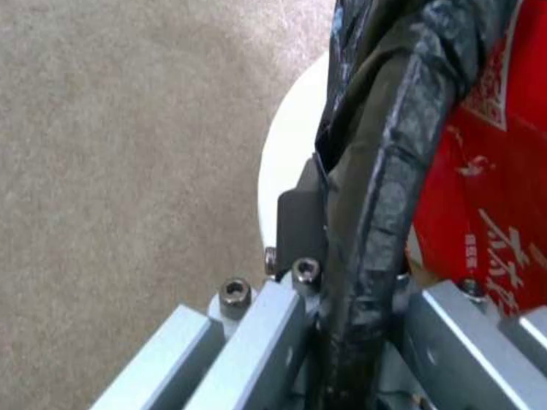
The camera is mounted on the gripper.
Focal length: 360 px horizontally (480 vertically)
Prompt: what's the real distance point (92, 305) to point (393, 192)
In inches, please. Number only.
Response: 15.5

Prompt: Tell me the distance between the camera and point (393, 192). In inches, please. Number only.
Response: 3.0

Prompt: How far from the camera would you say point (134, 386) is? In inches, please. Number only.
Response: 2.8

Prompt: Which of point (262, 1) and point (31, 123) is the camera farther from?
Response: point (262, 1)

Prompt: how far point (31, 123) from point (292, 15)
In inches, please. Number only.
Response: 15.6

